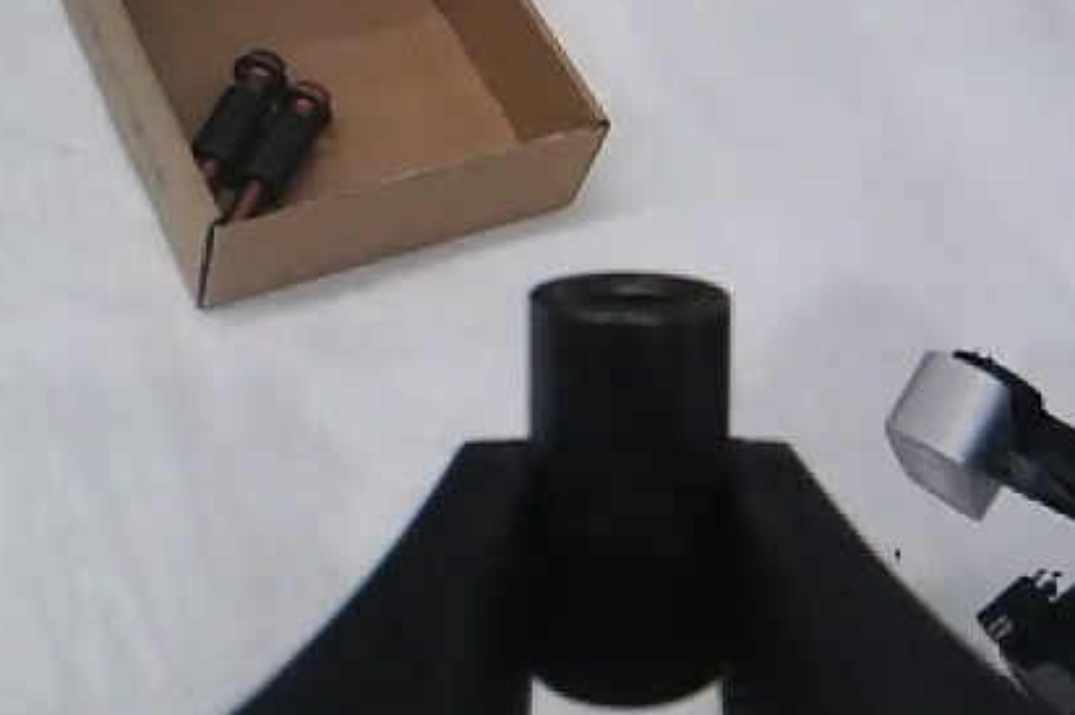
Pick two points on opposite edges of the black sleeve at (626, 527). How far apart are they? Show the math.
Physical size ≈ 3.7 cm
Edge pixels: (626, 272), (626, 705)
Size in the image = 705 - 272 = 433 px
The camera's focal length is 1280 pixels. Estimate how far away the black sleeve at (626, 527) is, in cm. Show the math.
Distance = focal length · physical size / size in the image = 1280 · 3.7 / 433 = 10.9 cm
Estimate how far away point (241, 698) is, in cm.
35.5
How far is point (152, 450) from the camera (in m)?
0.389
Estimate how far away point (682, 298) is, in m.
0.113
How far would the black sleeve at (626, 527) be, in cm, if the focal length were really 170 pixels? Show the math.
Distance = focal length · physical size / size in the image = 170 · 3.7 / 433 = 1.5 cm
